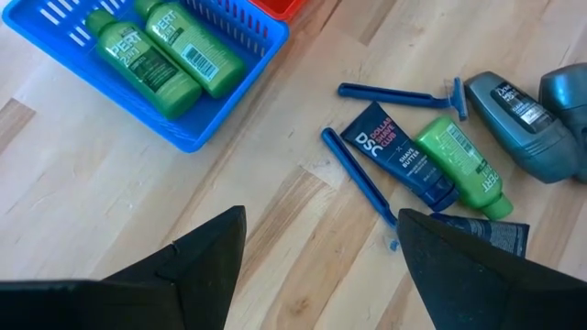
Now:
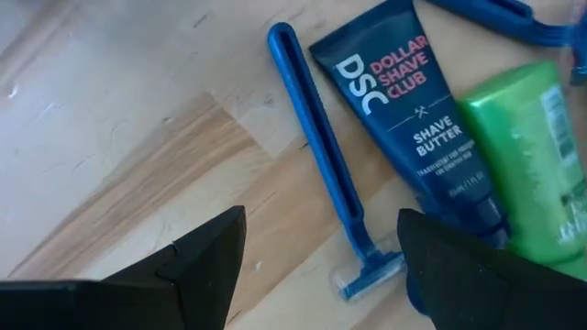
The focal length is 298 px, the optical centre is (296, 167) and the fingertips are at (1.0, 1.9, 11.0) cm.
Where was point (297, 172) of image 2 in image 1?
[349, 193]
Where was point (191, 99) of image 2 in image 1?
[292, 170]
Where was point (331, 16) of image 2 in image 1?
[345, 119]
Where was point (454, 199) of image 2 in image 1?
[427, 181]
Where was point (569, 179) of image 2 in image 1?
[475, 160]
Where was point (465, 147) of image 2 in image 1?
[423, 158]
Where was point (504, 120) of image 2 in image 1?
[435, 142]
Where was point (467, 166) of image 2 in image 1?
[427, 166]
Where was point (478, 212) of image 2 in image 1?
[440, 185]
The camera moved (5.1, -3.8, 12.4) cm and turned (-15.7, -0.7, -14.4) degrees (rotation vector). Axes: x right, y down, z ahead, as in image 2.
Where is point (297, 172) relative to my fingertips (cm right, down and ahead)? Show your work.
In image 1: (349, 193)
Lens distortion: small
Corrected for the turn = (349, 193) rotated by (15.7, 0.7, 14.4) degrees = (355, 125)
Parallax in x = 355 - 297 = 58 px
Pixels from centre = 355 - 296 = 59 px
Depth = (focal length × move right - pixels from centre × move ahead) / parallax = (298 × 5.1 - 59 × 12.4) / 58 = (1519.8 - 731.6) / 58 = 788.2 / 58 = 13.6 cm
Right of the camera = (x - centre x) × depth / focal length = (297 - 296) × 13.6 / 298 = 0.0 cm
Down from the camera = (y - centre y) × depth / focal length = (172 - 167) × 13.6 / 298 = 0.2 cm
Offset = (right, down, depth) - fingertips = (0.0, 0.2, 13.6) - (1.0, 1.9, 11.0) = (-1.0, -1.7, 2.6) cm
Is that point where the fingertips would close? no
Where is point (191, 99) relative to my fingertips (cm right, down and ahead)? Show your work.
In image 1: (292, 170)
Lens distortion: small
Corrected for the turn = (292, 170) rotated by (15.7, 0.7, 14.4) degrees = (305, 87)
Parallax in x = 305 - 191 = 114 px
Pixels from centre = 305 - 296 = 9 px
Depth = (focal length × move right - pixels from centre × move ahead) / parallax = (298 × 5.1 - 9 × 12.4) / 114 = (1519.8 - 111.6) / 114 = 1408.2 / 114 = 12.4 cm
Right of the camera = (x - centre x) × depth / focal length = (191 - 296) × 12.4 / 298 = -4.4 cm
Down from the camera = (y - centre y) × depth / focal length = (99 - 167) × 12.4 / 298 = -2.8 cm
Offset = (right, down, depth) - fingertips = (-4.4, -2.8, 12.4) - (1.0, 1.9, 11.0) = (-5.4, -4.7, 1.4) cm
Is that point where the fingertips would close? no
